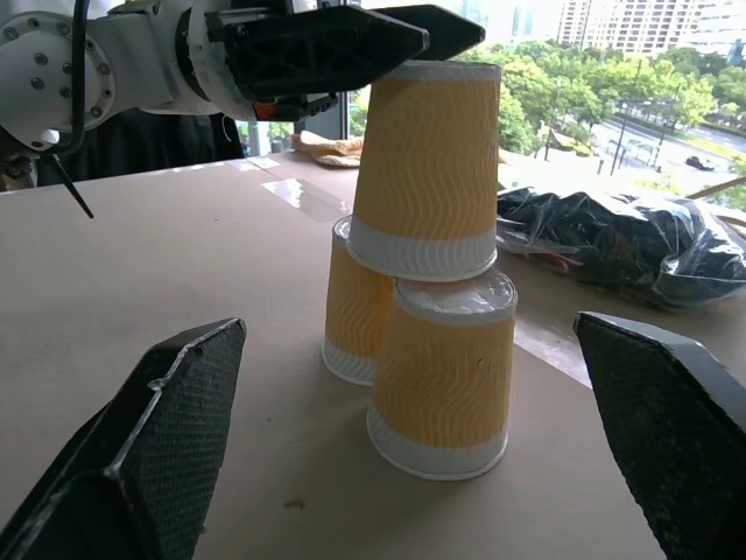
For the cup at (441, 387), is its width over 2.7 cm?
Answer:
yes
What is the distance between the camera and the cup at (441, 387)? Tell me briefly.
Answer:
Approximately 19.8 cm.
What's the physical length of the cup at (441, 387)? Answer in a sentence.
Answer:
I'd say 8.6 cm.
